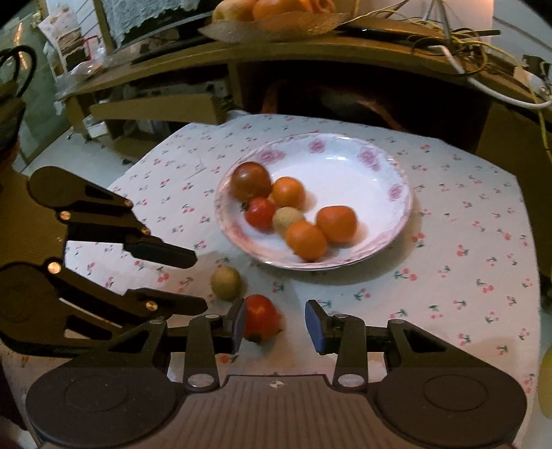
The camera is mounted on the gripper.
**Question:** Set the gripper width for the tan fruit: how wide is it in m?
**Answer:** 0.025 m.

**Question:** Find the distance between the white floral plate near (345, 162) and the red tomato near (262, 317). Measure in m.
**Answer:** 0.196 m.

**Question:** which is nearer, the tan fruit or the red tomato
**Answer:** The red tomato.

